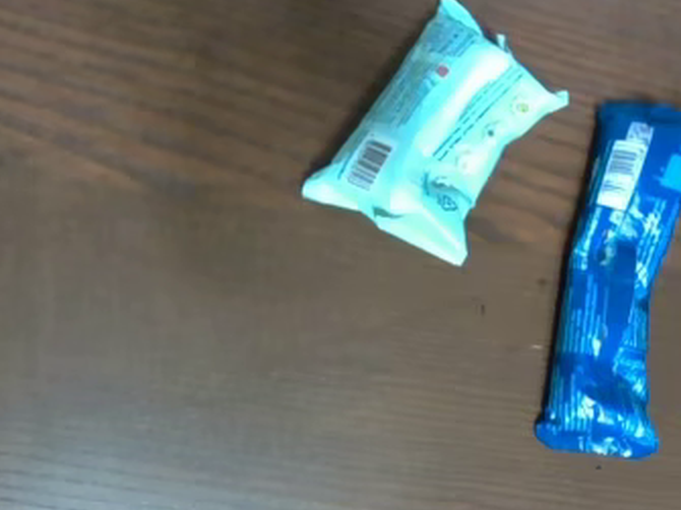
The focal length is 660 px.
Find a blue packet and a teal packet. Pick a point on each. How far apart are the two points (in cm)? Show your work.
Blue packet: pixel (653, 137), depth ≈ 34.2 cm
Teal packet: pixel (462, 100), depth ≈ 31.6 cm
Gap in the image plane ≈ 10.5 cm
Depth gap = 34.2 - 31.6 = 2.6 cm
Straight-line distance = sqrt(gap in the image plane^2 + depth gap^2) = sqrt(10.5^2 + 2.6^2) = 10.8 cm
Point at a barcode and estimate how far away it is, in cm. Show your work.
Position in the image: (377, 151)
Opposite edges: (356, 186), (381, 141)
Size in pixels = sqrt((381 - 356)^2 + (186 - 141)^2) = 51 px
Physical size ≈ 2.4 cm
Distance = focal length * physical size / size in pixels = 660 * 2.4 / 51 = 31.1 cm
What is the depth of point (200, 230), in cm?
32.3
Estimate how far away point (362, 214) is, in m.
0.340
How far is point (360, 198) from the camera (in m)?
0.315
